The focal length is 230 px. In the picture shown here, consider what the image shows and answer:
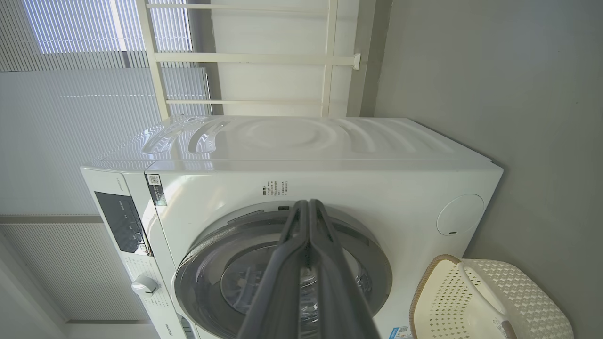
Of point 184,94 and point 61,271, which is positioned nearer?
point 184,94

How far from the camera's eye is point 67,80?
3.335 feet

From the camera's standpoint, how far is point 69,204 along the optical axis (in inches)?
50.30

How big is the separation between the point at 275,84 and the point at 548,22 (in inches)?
34.35

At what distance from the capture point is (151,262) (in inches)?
17.22

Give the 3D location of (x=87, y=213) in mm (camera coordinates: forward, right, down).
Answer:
(1315, -1242, 275)

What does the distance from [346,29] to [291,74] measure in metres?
0.298

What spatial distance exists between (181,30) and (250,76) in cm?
32.2

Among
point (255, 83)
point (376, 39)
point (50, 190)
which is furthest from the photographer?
point (50, 190)

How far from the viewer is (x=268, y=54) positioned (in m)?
0.971

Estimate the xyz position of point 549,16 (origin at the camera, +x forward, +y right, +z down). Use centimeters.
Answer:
(32.3, 38.4, -23.1)

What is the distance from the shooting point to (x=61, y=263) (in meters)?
1.450

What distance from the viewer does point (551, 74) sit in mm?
326

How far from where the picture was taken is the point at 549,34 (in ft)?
1.066

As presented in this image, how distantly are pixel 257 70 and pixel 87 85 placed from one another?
31.56 inches

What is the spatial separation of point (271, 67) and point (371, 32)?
0.428 metres

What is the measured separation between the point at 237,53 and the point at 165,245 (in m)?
0.819

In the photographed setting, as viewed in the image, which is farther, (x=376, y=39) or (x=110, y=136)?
(x=110, y=136)

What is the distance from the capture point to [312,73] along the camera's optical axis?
40.42 inches

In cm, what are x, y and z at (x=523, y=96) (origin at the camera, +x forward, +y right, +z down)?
(37.2, 37.9, -11.9)

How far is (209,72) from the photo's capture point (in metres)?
1.001

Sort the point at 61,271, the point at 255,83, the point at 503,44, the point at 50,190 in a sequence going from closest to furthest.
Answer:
1. the point at 503,44
2. the point at 255,83
3. the point at 50,190
4. the point at 61,271
